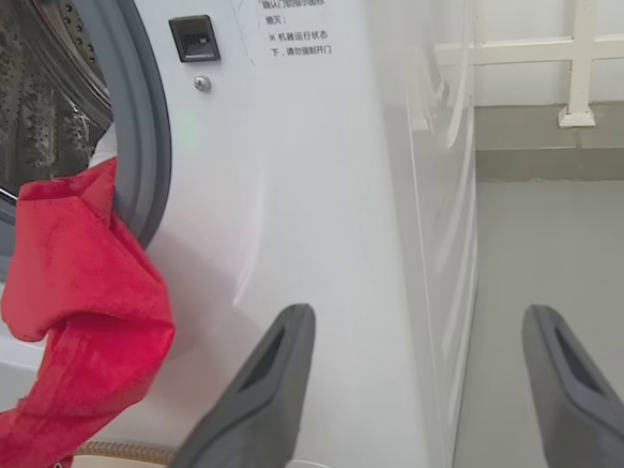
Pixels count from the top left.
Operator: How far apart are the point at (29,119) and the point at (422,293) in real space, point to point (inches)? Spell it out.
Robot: Twenty-three inches.
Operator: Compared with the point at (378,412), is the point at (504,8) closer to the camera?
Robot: No.
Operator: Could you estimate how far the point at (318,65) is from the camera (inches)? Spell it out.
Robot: Ten inches.
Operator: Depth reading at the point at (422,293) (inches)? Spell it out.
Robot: Fourteen inches.
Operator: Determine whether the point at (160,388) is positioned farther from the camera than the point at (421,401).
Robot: Yes.
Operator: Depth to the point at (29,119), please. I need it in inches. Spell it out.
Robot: Twenty-eight inches.
